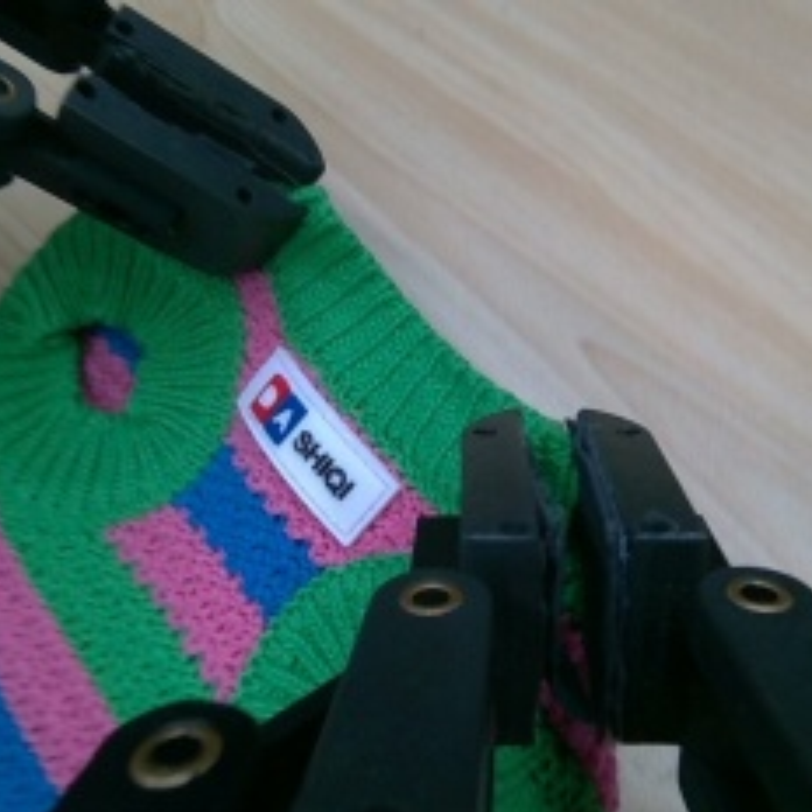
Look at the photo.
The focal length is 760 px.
I'd like to know the width of the small white sewn label near (344, 481).
Answer: approx. 1.5cm
Need depth of the small white sewn label near (344, 481) from the camera.
Answer: approx. 12.7cm
